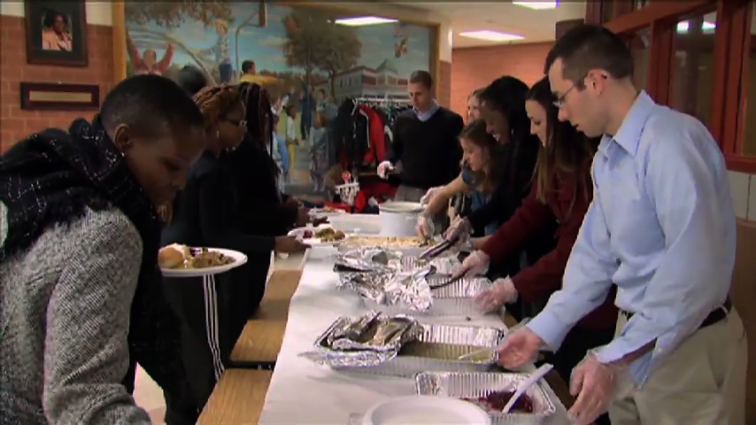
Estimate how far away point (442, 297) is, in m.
1.80
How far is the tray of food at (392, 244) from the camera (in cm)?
252.7
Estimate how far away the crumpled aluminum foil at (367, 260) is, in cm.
219.2
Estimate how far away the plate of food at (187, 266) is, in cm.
190.4
